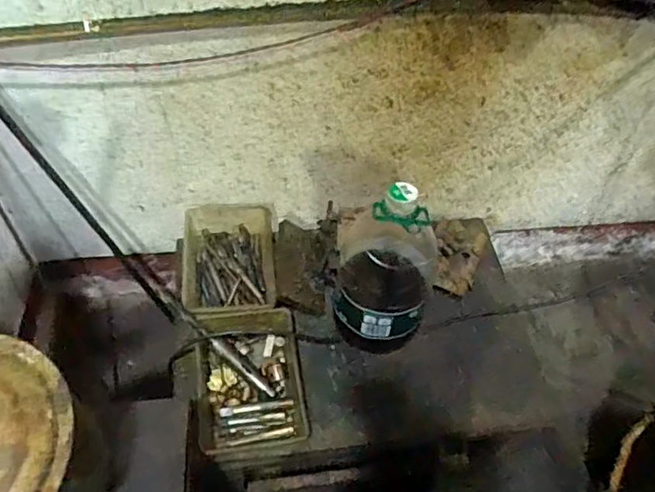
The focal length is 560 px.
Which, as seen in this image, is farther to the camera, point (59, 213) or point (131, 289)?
point (131, 289)

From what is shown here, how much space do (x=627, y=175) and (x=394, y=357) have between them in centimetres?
85.5

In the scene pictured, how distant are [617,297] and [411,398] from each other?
107.0 cm

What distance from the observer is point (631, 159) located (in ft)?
4.642

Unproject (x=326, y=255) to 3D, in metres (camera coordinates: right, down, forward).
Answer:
(-0.002, 0.020, 1.174)

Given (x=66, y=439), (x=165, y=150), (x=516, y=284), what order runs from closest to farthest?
(x=66, y=439) < (x=165, y=150) < (x=516, y=284)

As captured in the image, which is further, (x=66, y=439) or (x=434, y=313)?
(x=434, y=313)

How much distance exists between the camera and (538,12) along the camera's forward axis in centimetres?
100.8

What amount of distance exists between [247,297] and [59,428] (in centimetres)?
55.7

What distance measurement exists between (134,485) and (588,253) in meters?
1.538

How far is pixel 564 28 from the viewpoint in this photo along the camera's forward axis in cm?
105.2

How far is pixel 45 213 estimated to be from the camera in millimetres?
1272

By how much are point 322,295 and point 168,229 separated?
469mm

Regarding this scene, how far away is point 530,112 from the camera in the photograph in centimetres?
123.9

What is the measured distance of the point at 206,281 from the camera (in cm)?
113.2

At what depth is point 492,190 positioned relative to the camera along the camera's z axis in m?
1.460

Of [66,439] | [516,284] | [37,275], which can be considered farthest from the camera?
[516,284]

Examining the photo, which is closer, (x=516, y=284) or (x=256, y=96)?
(x=256, y=96)

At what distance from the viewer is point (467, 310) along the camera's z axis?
116.2 cm

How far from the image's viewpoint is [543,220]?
160.0 cm

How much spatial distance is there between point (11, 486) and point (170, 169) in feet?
2.614

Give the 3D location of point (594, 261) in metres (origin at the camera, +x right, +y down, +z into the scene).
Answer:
(0.856, 0.048, 1.793)

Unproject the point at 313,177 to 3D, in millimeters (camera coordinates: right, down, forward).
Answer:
(-33, -160, 1307)
